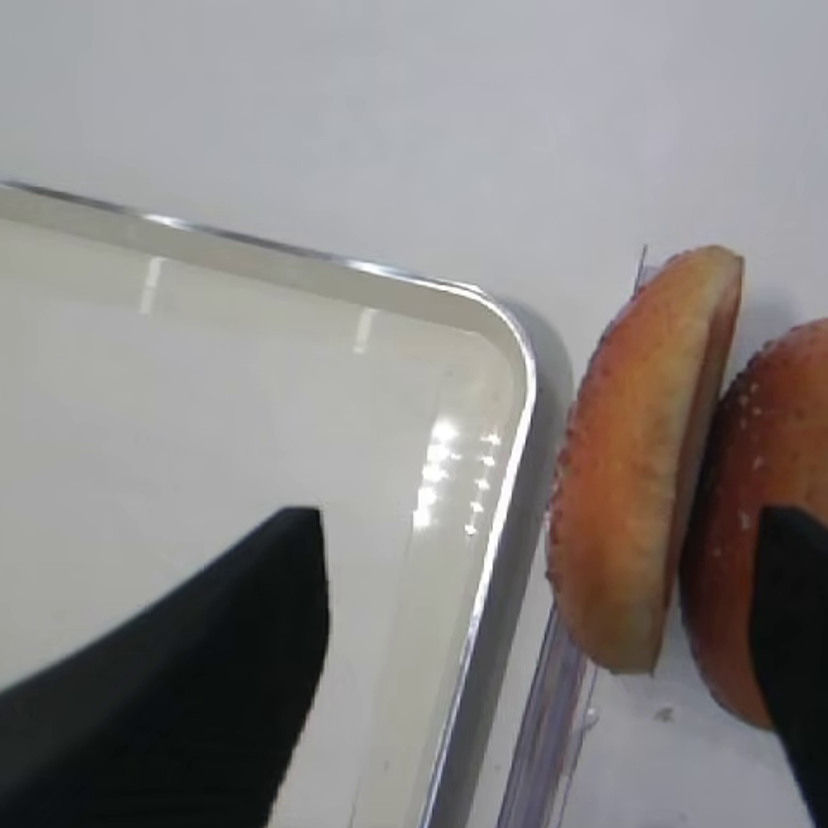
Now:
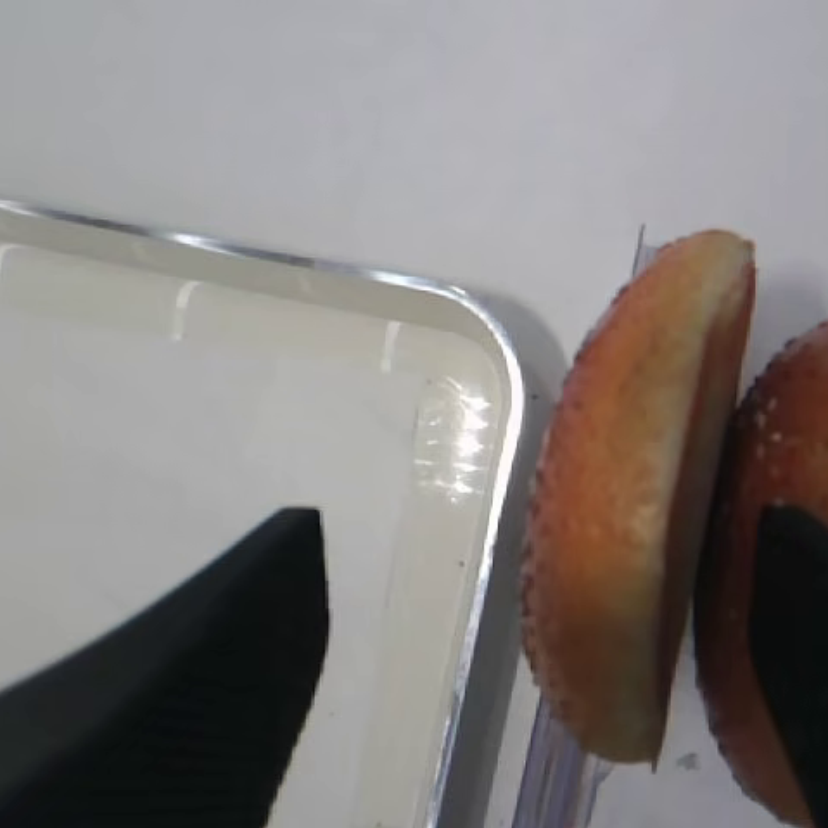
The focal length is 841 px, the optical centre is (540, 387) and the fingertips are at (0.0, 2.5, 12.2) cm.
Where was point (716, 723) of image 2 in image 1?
[698, 650]
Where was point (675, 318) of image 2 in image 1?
[687, 307]
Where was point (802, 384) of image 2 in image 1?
[778, 371]
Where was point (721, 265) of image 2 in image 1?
[720, 272]
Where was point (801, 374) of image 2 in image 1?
[777, 364]
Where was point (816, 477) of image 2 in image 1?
[788, 440]
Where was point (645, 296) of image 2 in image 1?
[662, 291]
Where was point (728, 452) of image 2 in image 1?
[716, 427]
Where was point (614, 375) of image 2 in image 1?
[638, 348]
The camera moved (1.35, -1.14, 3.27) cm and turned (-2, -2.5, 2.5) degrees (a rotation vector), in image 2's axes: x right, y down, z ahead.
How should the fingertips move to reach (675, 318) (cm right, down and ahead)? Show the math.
Match in image 1: (687, 307)
Lens distortion: small
Without the rotation = (687, 307) rotated by (2, 2.5, -2.5) degrees = (721, 269)
Parallax in y = 269 − 318 = -49 px
Pixels from centre = 269 − 387 = -118 px
Depth = (focal length × move down − pixels from centre × move ahead) ÷ parallax = (841 × (-1.14) − (-118) × 3.27) ÷ (-49) = (-958.74 − (-385.86)) ÷ (-49) = -572.88 ÷ (-49) = 11.7 cm
Right of the camera = (x − centre x) × depth ÷ focal length = (675 − 540) × 11.7 ÷ 841 = 1.9 cm
Down from the camera = (y − centre y) × depth ÷ focal length = (318 − 387) × 11.7 ÷ 841 = -1.0 cm
Offset = (right, down, depth) − fingertips = (1.9, -1.0, 11.7) − (0.0, 2.5, 12.2) = (1.9, -3.5, -0.5) cm
Between the fingers? no
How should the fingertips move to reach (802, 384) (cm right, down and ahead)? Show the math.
Match in image 1: (778, 371)
Lens distortion: small
Without the rotation = (778, 371) rotated by (2, 2.5, -2.5) degrees = (817, 330)
Parallax in y = 330 − 384 = -54 px
Pixels from centre = 330 − 387 = -57 px
Depth = (focal length × move down − pixels from centre × move ahead) ÷ parallax = (841 × (-1.14) − (-57) × 3.27) ÷ (-54) = (-958.74 − (-186.39)) ÷ (-54) = -772.35 ÷ (-54) = 14.3 cm
Right of the camera = (x − centre x) × depth ÷ focal length = (802 − 540) × 14.3 ÷ 841 = 4.5 cm
Down from the camera = (y − centre y) × depth ÷ focal length = (384 − 387) × 14.3 ÷ 841 = -0.1 cm
Offset = (right, down, depth) − fingertips = (4.5, -0.1, 14.3) − (0.0, 2.5, 12.2) = (4.5, -2.6, 2.1) cm
Between the fingers? no
